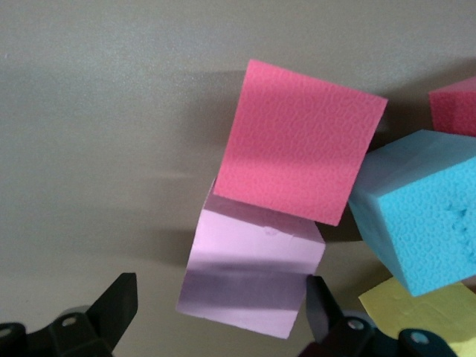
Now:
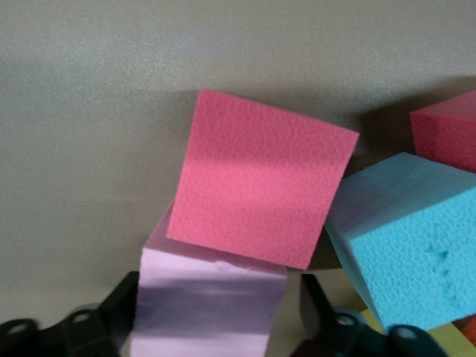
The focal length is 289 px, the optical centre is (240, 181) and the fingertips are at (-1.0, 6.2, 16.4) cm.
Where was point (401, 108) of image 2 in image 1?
[420, 89]
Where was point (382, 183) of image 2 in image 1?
[403, 154]
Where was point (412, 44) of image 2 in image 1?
[432, 28]
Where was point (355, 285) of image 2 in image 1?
[377, 253]
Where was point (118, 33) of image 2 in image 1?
[164, 18]
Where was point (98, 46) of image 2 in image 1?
[145, 31]
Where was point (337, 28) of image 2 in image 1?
[362, 13]
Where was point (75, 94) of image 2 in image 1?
[122, 74]
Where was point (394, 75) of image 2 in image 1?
[414, 57]
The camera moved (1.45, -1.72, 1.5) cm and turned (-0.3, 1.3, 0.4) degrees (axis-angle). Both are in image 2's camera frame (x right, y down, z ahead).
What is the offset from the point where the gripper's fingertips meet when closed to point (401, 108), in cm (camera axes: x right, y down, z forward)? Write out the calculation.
Match in image 1: (420, 89)
Lens distortion: small
Corrected for the turn = (420, 89) rotated by (0.3, -1.3, -0.4) degrees = (411, 87)
Disparity in y = 87 - 108 = -21 px
Pixels from centre = 87 - 181 = -94 px
Depth = (focal length · move down - pixels from centre · move ahead) / disparity = (289 · (-1.72) - (-94) · 1.5) / (-21) = (-497.08 - (-141)) / (-21) = -356.08 / (-21) = 17.0 cm
Right of the camera ≈ 9.6 cm
Down from the camera ≈ -4.4 cm
From the fingertips = (right, down, depth) - fingertips = (9.6, -4.4, 17.0) - (-1.0, 6.2, 16.4) = (10.6, -10.6, 0.6) cm
Would closing now pinch that exact spot? no
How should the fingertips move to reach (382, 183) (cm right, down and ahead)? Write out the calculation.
Match in image 1: (403, 154)
Lens distortion: small
Corrected for the turn = (403, 154) rotated by (0.3, -1.3, -0.4) degrees = (394, 152)
Disparity in y = 152 - 183 = -31 px
Pixels from centre = 152 - 181 = -29 px
Depth = (focal length · move down - pixels from centre · move ahead) / disparity = (289 · (-1.72) - (-29) · 1.5) / (-31) = (-497.08 - (-43.5)) / (-31) = -453.58 / (-31) = 14.6 cm
Right of the camera = (x - centre x) · depth / focal length = (382 - 240) · 14.6 / 289 = 7.2 cm
Down from the camera = (y - centre y) · depth / focal length = (183 - 181) · 14.6 / 289 = 0.1 cm
From the fingertips = (right, down, depth) - fingertips = (7.2, 0.1, 14.6) - (-1.0, 6.2, 16.4) = (8.2, -6.1, -1.8) cm
Would closing now pinch that exact spot? no
